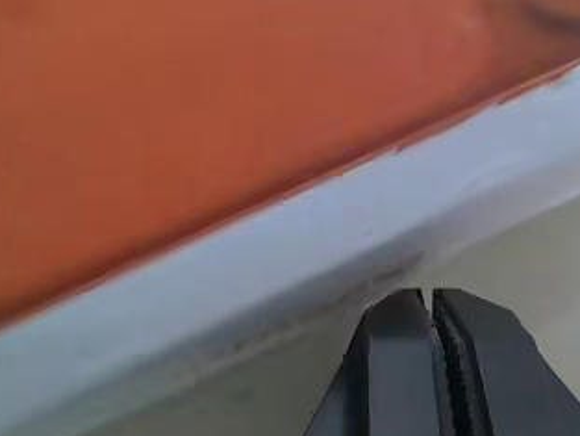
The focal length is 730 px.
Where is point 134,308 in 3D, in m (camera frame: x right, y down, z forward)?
(-0.016, 0.010, 0.079)

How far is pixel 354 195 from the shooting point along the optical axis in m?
0.082

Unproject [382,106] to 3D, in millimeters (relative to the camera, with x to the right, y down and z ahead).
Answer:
(12, -14, 93)

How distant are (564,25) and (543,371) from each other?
4.6 centimetres

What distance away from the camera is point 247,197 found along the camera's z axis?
9.2cm

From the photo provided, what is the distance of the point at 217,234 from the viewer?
0.270ft

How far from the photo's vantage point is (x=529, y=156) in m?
0.081

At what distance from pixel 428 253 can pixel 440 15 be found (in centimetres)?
3.5

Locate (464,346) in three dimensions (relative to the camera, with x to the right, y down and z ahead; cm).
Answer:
(1.8, 1.3, 7.4)

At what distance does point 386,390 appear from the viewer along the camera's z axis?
68 millimetres

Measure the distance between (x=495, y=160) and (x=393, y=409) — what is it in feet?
0.104

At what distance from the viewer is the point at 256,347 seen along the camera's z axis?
8.8 centimetres

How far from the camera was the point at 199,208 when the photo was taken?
92 mm

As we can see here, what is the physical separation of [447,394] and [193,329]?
0.090ft

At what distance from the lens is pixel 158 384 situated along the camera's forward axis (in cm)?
8.2

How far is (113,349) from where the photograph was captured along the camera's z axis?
0.077 meters
